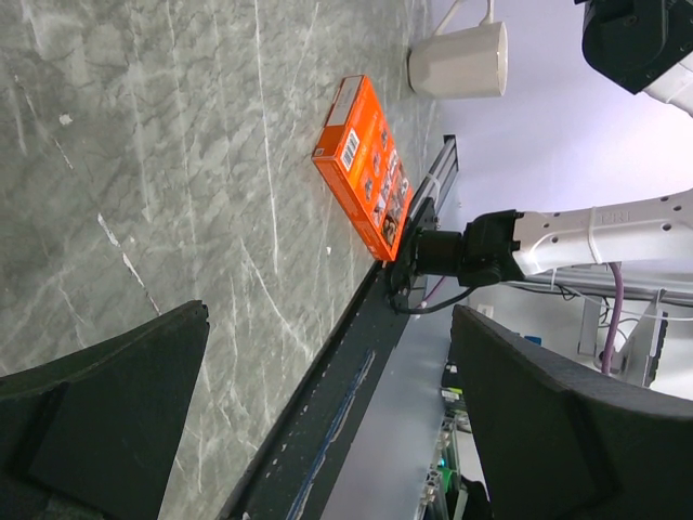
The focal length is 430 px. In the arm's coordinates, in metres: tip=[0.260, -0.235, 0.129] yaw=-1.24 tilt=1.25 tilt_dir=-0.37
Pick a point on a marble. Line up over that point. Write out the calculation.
Marble: at (162, 184)
Going straight down, the gripper lands at: (113, 289)
Gap right in the picture ≈ 0.029 m
Gap up in the picture ≈ 0.053 m
Picture right, in the arm's axes = (cos(yaw), sin(yaw)) = (cos(-1.24), sin(-1.24)) = (0.325, -0.946)
Picture up, in the arm's axes = (-sin(yaw), cos(yaw)) = (0.946, 0.325)
Move = gap right × picture right + gap up × picture up = 0.029 × (0.325, -0.946) + 0.053 × (0.946, 0.325) = (0.060, -0.010) m
Goal = tip + move = (0.260, -0.235) + (0.060, -0.010) = (0.320, -0.245) m
Length of the move = √(0.060² + (-0.010)²) = 0.061 m
Lined up already (within 0.02 m)? 0.061 ≥ 0.02, so no
